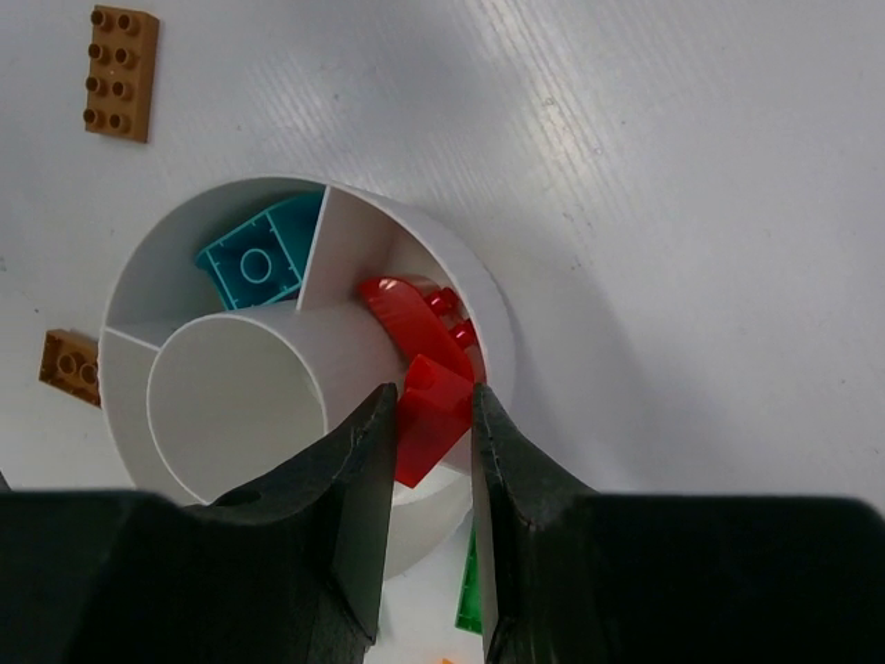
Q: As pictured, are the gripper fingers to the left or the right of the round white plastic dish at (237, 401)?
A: Right
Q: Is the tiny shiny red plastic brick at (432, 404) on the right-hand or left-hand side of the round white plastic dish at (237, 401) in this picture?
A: Right
